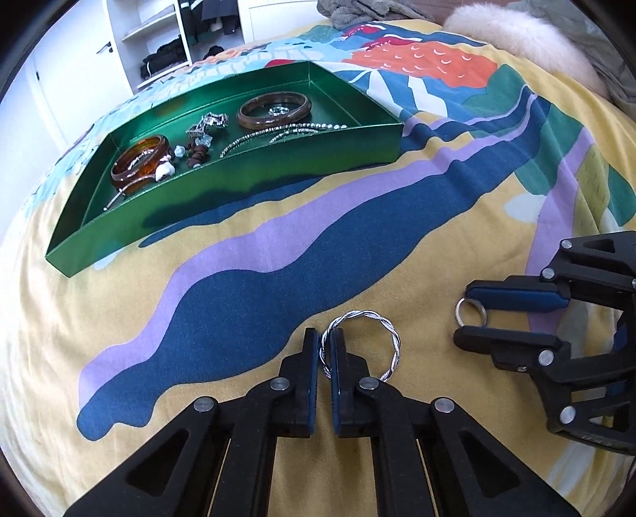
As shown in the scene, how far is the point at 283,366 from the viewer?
0.091 meters

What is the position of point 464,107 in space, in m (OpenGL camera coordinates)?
(0.155, 0.179, -0.191)

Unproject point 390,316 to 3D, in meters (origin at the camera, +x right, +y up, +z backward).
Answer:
(0.031, -0.021, -0.110)

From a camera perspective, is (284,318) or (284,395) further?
(284,318)

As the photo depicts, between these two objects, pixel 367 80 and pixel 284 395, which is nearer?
pixel 284 395

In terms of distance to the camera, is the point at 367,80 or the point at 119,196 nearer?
the point at 119,196

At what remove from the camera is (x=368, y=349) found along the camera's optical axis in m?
0.104

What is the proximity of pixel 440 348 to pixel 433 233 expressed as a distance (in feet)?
0.213

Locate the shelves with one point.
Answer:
[155,25]

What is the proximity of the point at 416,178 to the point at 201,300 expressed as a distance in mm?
152

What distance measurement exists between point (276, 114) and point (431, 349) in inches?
9.19

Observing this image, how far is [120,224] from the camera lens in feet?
0.397

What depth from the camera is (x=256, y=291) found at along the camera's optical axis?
0.115 meters

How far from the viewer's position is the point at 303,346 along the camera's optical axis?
3.92 inches

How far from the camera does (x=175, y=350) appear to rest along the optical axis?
99 millimetres

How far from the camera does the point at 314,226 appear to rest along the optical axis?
13.4 cm

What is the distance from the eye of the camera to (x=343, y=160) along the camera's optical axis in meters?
0.152

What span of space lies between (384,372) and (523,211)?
0.150 m
